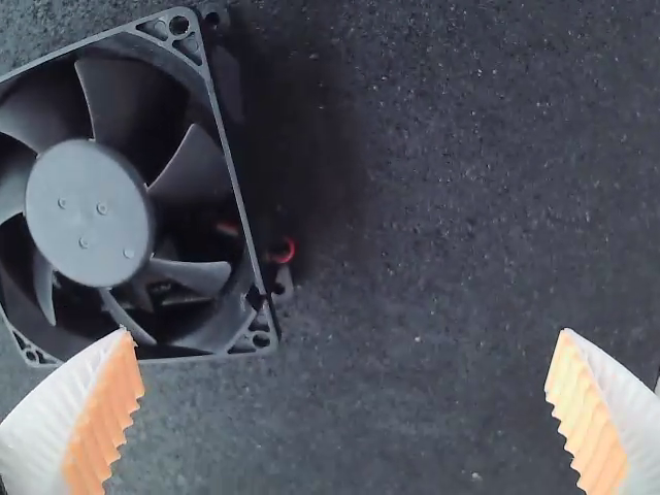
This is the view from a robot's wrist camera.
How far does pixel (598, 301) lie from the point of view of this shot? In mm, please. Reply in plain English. From the lens, pixel (598, 301) is about 175 mm away.
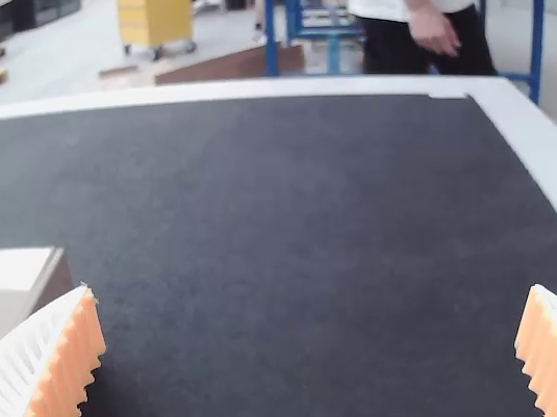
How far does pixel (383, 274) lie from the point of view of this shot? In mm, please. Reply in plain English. From the lens, pixel (383, 274) is about 478 mm away.
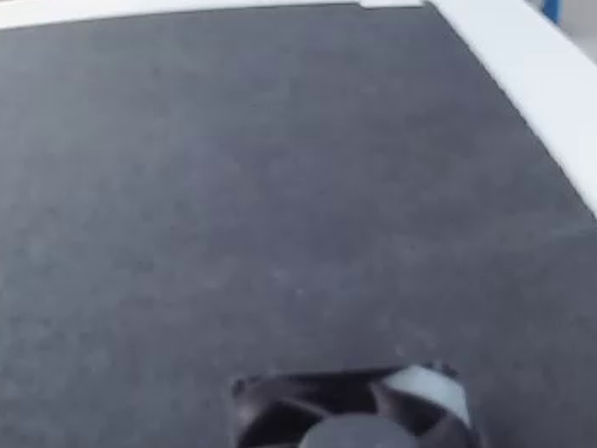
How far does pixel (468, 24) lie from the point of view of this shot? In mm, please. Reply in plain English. From the lens, pixel (468, 24) is about 904 mm away.
